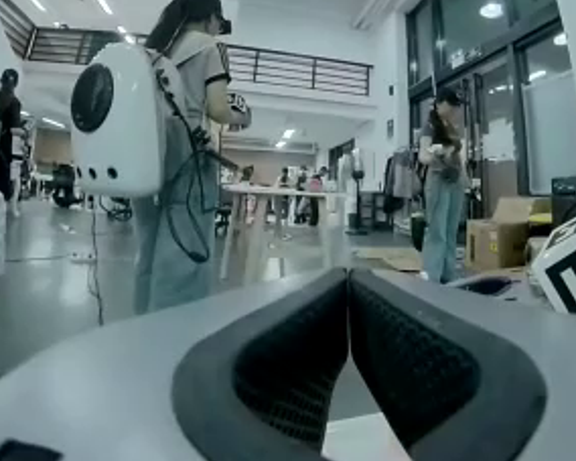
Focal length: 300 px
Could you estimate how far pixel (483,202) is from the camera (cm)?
353cm.
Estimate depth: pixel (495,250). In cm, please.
238cm.
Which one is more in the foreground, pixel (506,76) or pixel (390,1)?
Pixel (506,76).
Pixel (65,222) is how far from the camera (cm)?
436cm.
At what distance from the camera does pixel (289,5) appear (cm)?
566cm.
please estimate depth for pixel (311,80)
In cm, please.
569cm.
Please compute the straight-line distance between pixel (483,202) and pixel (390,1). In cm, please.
439cm.
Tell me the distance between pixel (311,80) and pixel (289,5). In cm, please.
206cm.
